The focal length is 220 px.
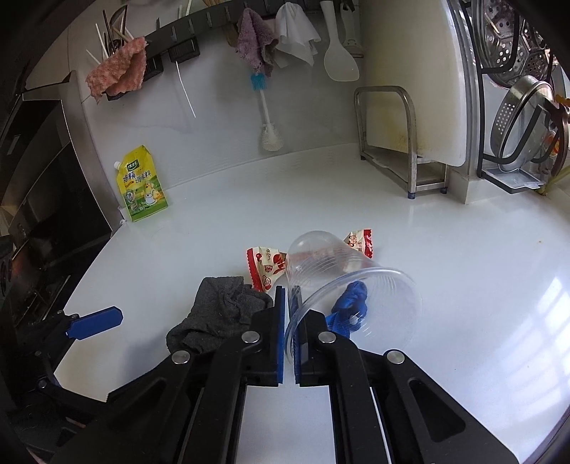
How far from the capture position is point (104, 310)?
139mm

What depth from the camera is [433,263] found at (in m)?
0.19

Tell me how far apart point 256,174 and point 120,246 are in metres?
0.36

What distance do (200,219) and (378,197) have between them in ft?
1.04

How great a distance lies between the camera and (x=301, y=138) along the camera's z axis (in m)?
0.45

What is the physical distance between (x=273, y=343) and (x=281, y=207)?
0.29 metres

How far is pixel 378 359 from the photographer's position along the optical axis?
0.07 metres

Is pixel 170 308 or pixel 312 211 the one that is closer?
pixel 170 308

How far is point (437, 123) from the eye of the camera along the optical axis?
186 mm

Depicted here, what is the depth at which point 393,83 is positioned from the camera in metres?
0.24

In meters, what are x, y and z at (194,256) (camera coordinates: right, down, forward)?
(-0.131, 0.018, 0.294)

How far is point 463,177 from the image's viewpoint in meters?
0.24

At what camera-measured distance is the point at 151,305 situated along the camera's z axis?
0.23 m

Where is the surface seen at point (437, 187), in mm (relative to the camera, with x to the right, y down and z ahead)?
(242, -89, 281)

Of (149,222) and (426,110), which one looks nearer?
(426,110)

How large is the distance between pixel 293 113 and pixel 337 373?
47.6 centimetres

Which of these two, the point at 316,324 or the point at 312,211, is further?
the point at 312,211
